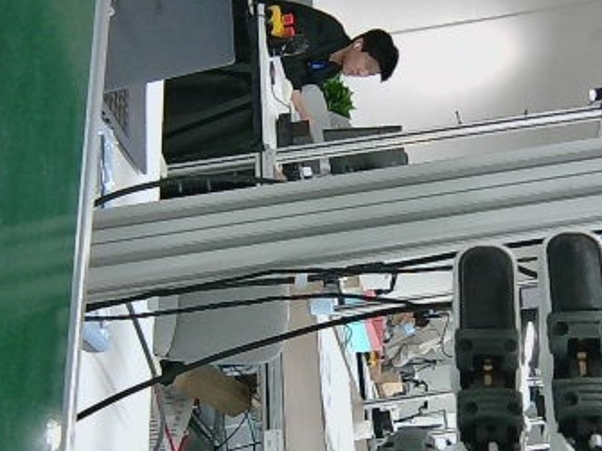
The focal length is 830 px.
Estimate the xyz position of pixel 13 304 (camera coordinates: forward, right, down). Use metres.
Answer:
(0.355, -0.116, 0.033)

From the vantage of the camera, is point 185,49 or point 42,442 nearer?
point 42,442

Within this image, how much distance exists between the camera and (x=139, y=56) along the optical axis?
1286mm

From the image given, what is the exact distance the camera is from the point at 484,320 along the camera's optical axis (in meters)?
0.23

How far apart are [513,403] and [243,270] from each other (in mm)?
378

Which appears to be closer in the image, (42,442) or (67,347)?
(42,442)

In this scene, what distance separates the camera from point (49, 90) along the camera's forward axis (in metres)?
0.43

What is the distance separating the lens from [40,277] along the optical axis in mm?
386

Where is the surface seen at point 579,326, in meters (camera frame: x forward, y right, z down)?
(0.223, 0.077, 0.028)

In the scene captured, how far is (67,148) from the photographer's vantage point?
44.3 cm

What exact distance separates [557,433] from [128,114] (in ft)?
4.17

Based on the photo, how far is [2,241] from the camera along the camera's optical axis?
35.6 cm

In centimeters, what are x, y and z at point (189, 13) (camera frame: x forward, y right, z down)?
(128.8, -16.1, -31.1)

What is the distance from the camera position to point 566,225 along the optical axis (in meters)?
0.56

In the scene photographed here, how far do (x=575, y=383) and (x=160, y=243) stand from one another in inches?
16.48

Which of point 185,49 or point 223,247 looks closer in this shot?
point 223,247

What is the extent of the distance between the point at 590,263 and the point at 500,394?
0.05 m

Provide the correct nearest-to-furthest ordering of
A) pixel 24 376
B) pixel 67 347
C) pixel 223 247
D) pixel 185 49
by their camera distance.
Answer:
pixel 24 376 < pixel 67 347 < pixel 223 247 < pixel 185 49

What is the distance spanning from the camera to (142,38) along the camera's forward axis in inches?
51.12

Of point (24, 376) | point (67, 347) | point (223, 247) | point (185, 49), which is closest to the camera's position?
point (24, 376)

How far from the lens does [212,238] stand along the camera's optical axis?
591 millimetres

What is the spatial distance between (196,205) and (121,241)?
0.188 feet

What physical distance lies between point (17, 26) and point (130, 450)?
35.61 inches
